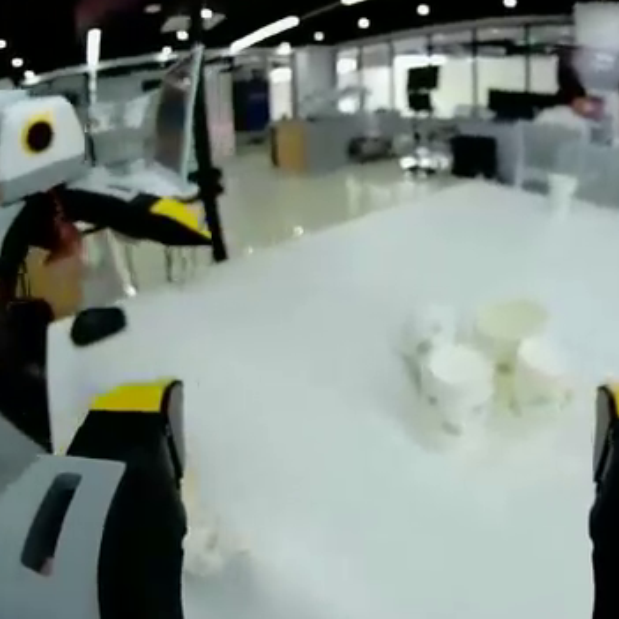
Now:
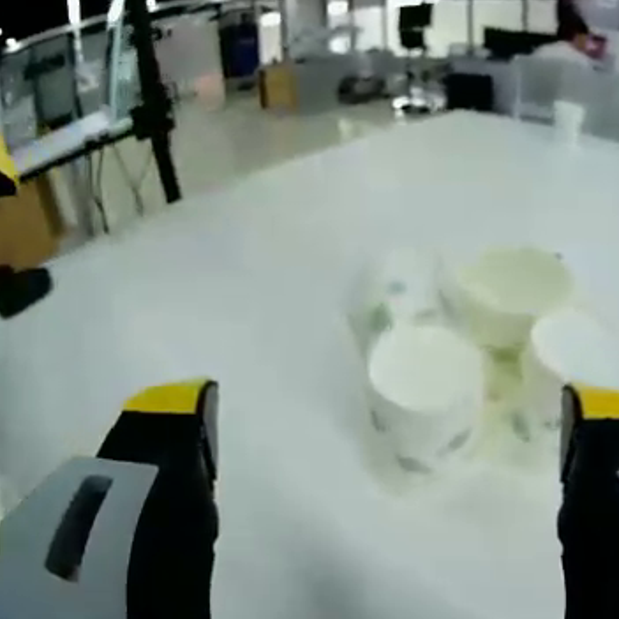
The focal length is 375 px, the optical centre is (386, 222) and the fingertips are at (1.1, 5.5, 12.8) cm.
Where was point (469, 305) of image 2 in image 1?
[484, 337]
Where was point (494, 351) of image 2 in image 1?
[500, 366]
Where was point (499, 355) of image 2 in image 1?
[503, 367]
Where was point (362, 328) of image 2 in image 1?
[411, 355]
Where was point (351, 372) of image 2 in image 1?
[401, 392]
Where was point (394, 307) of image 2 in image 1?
[435, 340]
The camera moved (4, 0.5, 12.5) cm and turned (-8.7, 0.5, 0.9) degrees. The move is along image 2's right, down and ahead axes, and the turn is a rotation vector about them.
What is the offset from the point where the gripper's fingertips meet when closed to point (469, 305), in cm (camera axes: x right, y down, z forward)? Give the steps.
In image 1: (484, 337)
Lens distortion: too large to triangulate
Depth ≈ 19.8 cm
Right of the camera ≈ 4.5 cm
Down from the camera ≈ 4.5 cm
From the fingertips = (right, down, depth) - fingertips = (4.5, 4.5, 19.8) - (1.1, 5.5, 12.8) = (3.4, -1.0, 7.0) cm
Between the fingers? no
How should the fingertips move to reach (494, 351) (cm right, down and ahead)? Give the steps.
In image 1: (500, 366)
Lens distortion: too large to triangulate
Depth ≈ 19.8 cm
Right of the camera ≈ 6.1 cm
Down from the camera ≈ 7.3 cm
From the fingertips = (right, down, depth) - fingertips = (6.1, 7.3, 19.8) - (1.1, 5.5, 12.8) = (5.0, 1.8, 7.0) cm
Between the fingers? no
